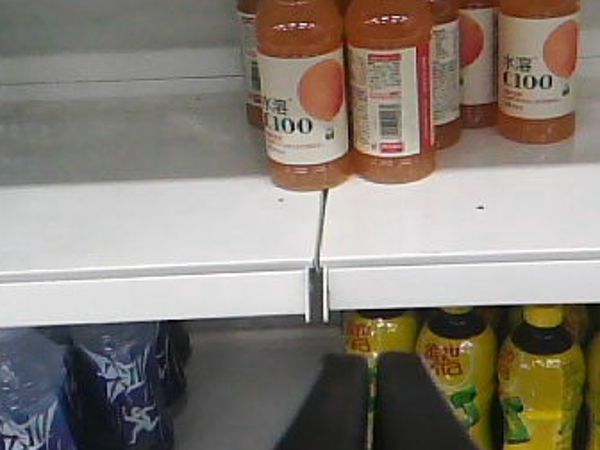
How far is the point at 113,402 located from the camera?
798 mm

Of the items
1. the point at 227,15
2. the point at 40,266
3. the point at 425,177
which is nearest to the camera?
the point at 40,266

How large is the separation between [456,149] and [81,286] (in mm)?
310

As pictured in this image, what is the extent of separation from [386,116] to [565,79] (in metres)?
0.159

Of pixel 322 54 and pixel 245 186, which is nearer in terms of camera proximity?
pixel 322 54

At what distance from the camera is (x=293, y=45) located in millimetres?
607

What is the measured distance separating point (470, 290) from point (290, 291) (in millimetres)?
115

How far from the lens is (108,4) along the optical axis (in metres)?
0.848

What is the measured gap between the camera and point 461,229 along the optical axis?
587 mm

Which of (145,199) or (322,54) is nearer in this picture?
(322,54)

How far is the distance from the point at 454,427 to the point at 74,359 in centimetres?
71.8

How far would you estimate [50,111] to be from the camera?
2.806ft

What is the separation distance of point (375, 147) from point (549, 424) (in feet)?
0.840

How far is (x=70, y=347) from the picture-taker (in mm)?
768

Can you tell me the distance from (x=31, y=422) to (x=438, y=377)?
322 millimetres

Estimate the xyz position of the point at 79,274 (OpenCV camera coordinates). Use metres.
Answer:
(-0.140, 0.031, 0.578)

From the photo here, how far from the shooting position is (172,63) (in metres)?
0.865

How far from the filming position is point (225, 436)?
34.29 inches

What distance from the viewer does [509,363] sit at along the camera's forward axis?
0.680 m

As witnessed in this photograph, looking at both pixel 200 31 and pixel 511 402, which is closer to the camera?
pixel 511 402

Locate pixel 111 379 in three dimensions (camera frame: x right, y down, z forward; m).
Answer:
(-0.162, 0.133, 0.786)

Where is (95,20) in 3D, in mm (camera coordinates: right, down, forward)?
(-194, -195, 855)

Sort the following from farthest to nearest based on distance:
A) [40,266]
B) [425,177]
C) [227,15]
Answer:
[227,15]
[425,177]
[40,266]
